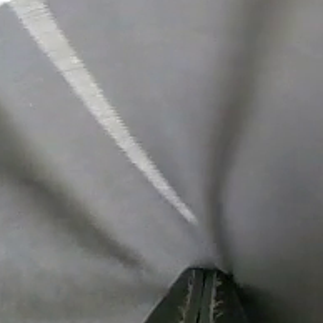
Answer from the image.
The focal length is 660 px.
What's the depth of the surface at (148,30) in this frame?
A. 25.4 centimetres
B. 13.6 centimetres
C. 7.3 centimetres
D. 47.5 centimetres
B
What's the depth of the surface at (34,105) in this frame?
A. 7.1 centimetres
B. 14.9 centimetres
B
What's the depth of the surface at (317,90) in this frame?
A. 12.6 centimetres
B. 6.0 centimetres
A
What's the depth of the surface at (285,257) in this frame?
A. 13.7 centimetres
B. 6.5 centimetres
A
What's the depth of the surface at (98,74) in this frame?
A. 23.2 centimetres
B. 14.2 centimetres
B
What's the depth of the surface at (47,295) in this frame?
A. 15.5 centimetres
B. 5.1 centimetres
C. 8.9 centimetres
A
